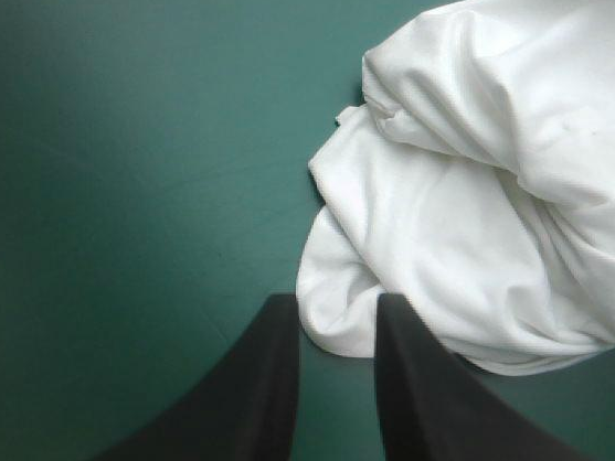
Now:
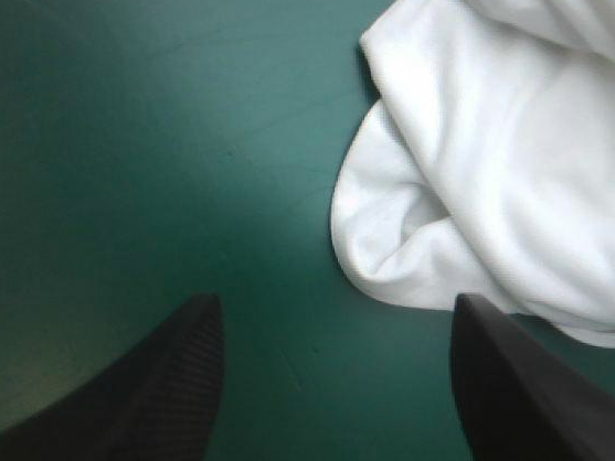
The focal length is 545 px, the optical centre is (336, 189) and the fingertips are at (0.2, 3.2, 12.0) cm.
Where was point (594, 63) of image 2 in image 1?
[468, 164]
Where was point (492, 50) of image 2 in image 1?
[399, 162]
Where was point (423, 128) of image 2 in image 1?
[356, 221]
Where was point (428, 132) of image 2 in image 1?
[360, 224]
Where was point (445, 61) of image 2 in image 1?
[366, 173]
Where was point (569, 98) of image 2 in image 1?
[452, 189]
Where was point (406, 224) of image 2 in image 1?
[351, 293]
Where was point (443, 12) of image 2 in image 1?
[363, 141]
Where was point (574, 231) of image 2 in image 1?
[462, 279]
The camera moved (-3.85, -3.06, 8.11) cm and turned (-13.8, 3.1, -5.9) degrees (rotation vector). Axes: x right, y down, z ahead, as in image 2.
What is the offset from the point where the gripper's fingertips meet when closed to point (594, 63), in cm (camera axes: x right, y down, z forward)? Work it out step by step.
In image 1: (468, 164)
Lens distortion: small
Without the rotation = (468, 164) rotated by (13.8, -3.1, 5.9) degrees = (450, 43)
Parallax in x = 450 - 594 = -144 px
Pixels from centre = 450 - 336 = 114 px
Depth = (focal length · move right - pixels from centre · move ahead) / parallax = (545 · (-3.85) - 114 · 8.11) / (-144) = (-2098.25 - 924.54) / (-144) = -3022.79 / (-144) = 21.0 cm
Right of the camera ≈ 9.8 cm
Down from the camera ≈ -4.8 cm
Offset = (right, down, depth) - fingertips = (9.8, -4.8, 21.0) - (0.2, 3.2, 12.0) = (9.6, -8.0, 9.0) cm
Between the fingers? no
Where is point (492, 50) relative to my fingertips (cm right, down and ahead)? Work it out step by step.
In image 1: (399, 162)
Lens distortion: small
Without the rotation = (399, 162) rotated by (13.8, -3.1, 5.9) degrees = (381, 32)
Parallax in x = 381 - 492 = -111 px
Pixels from centre = 381 - 336 = 45 px
Depth = (focal length · move right - pixels from centre · move ahead) / parallax = (545 · (-3.85) - 45 · 8.11) / (-111) = (-2098.25 - 364.95) / (-111) = -2463.2 / (-111) = 22.2 cm
Right of the camera = (x - centre x) · depth / focal length = (492 - 336) · 22.2 / 545 = 6.4 cm
Down from the camera = (y - centre y) · depth / focal length = (50 - 189) · 22.2 / 545 = -5.7 cm
Offset = (right, down, depth) - fingertips = (6.4, -5.7, 22.2) - (0.2, 3.2, 12.0) = (6.2, -8.9, 10.2) cm
Between the fingers? no
